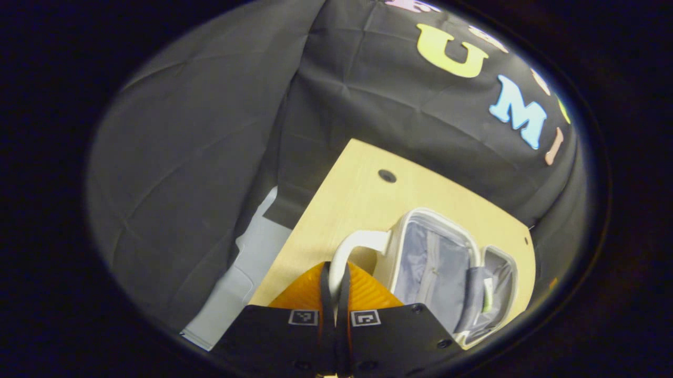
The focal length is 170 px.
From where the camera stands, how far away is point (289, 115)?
2.636ft

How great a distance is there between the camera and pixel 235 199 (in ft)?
2.113

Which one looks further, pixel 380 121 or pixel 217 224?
pixel 380 121

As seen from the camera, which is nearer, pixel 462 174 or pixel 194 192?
pixel 194 192

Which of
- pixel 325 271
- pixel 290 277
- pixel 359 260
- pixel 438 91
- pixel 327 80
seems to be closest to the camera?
pixel 325 271

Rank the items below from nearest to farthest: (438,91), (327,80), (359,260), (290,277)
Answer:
(290,277) < (359,260) < (438,91) < (327,80)

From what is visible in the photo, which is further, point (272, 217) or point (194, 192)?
point (272, 217)

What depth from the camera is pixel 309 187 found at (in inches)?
41.69

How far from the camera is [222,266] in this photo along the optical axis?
619mm

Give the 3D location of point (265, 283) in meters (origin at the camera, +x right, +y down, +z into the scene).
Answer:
(-0.102, 0.152, 0.189)

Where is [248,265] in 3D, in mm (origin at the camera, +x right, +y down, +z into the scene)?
(-482, 465, 736)

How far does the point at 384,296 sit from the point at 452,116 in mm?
824

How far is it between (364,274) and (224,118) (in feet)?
1.966

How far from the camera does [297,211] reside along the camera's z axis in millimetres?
1116

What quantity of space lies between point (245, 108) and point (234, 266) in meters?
0.878

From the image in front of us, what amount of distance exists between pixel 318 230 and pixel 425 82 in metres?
0.778

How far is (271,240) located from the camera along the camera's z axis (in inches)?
35.14

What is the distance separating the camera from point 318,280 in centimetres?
10.5

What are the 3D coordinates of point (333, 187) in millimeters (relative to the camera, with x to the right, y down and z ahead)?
(-8, -8, 378)

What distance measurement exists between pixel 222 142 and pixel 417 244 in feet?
2.098

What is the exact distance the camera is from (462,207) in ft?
1.580

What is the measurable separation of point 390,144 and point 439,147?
0.247 m

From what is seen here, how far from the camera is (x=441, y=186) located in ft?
1.764
